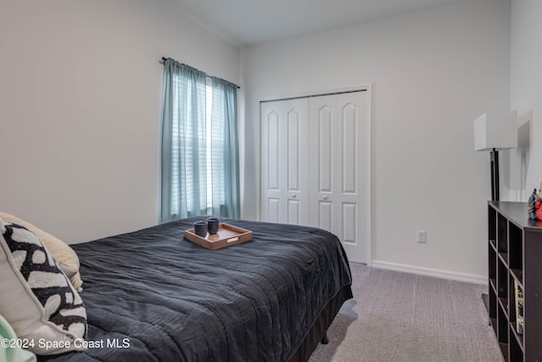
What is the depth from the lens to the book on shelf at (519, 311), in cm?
143.8
